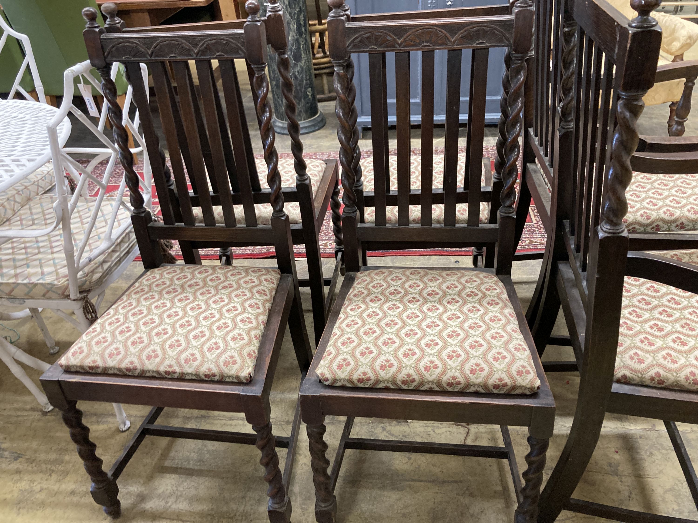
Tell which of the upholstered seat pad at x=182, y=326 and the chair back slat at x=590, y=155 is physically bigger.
The upholstered seat pad

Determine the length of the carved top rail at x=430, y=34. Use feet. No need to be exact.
About 1 foot

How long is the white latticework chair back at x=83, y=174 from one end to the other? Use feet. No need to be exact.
About 2 feet

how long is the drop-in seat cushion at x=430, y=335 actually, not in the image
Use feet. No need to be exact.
About 1 foot

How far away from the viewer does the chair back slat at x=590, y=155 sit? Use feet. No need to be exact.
About 5 feet

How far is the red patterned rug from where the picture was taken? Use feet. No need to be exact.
About 9 feet

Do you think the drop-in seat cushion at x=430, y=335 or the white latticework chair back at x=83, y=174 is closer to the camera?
The drop-in seat cushion

